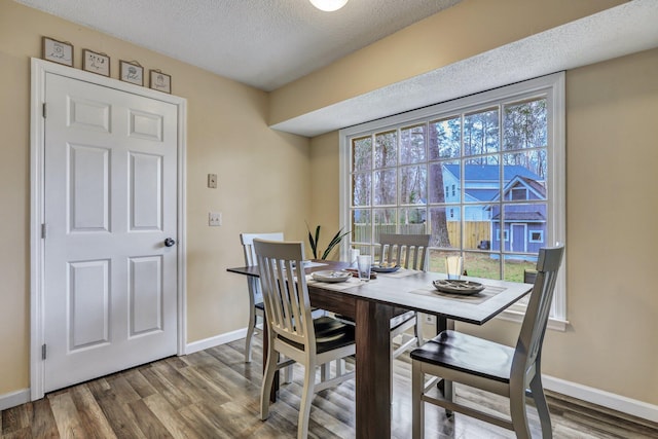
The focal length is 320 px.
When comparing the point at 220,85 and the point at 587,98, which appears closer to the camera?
the point at 587,98

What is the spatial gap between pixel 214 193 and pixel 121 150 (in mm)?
761

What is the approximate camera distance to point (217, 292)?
2.84 meters

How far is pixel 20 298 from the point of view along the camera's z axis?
192cm

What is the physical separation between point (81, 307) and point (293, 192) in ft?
6.80

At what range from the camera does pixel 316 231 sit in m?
3.52

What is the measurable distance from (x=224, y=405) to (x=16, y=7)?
2.71 meters

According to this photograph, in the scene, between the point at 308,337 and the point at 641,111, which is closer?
the point at 308,337

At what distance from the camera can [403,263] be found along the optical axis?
253 cm

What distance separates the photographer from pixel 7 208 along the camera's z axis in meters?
1.87

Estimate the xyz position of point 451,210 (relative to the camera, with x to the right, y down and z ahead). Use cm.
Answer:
(102, -8, 262)

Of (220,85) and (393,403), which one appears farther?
(220,85)

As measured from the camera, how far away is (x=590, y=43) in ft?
5.62

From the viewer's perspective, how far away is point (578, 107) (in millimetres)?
1984

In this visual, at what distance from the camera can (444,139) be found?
8.74 feet

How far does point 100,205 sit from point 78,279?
1.70 ft

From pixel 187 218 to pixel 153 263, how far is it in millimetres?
438

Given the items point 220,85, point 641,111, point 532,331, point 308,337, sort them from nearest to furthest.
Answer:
point 532,331 → point 308,337 → point 641,111 → point 220,85

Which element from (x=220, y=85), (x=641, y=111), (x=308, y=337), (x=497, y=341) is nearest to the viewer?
(x=308, y=337)

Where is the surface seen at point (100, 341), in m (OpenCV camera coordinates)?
(-1.60, 0.86, 2.21)

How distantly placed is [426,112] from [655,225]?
1664mm

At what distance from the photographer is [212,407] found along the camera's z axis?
1.86 meters

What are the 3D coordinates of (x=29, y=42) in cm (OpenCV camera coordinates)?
(-185, -109, 195)
